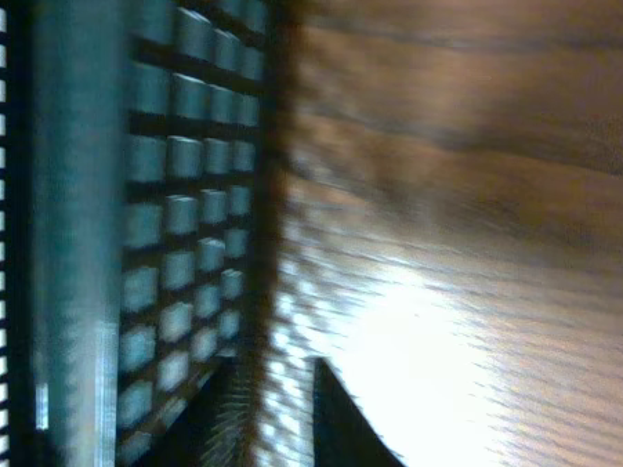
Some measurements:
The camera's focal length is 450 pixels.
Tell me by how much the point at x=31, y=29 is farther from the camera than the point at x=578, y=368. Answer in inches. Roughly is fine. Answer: 1
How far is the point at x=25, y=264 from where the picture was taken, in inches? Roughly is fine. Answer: 7
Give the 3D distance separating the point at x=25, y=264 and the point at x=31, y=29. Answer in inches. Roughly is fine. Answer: 4
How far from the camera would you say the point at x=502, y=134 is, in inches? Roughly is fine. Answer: 5
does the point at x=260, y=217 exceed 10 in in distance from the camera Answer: no
